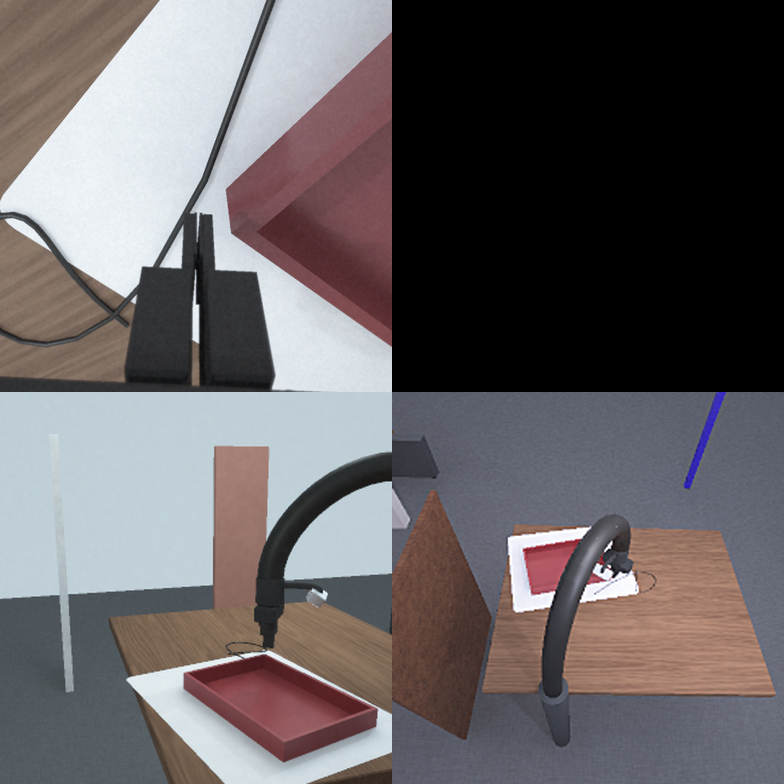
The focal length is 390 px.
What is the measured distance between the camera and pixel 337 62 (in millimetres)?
152

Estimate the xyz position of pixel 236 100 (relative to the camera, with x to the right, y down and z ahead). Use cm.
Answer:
(1.6, -3.9, 15.7)

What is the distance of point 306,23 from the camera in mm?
144

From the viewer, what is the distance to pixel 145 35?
0.146 meters

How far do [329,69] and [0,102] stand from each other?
0.136 m

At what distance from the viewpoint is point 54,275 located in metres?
0.214

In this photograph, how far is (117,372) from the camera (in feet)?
0.862

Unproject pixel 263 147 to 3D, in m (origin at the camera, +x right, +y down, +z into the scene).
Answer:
(0.030, -0.022, 0.171)

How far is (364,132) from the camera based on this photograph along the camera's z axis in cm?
13.1

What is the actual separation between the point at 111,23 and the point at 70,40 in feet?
0.057

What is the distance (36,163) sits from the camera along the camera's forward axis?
176mm

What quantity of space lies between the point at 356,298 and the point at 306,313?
0.053 metres

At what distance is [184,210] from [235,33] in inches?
3.24

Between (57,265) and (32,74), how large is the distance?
104 millimetres

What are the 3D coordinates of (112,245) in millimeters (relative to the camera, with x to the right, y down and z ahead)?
(-44, 26, 202)

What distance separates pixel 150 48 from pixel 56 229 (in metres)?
0.103

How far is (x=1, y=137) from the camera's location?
0.555 feet

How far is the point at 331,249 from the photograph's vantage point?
199 mm
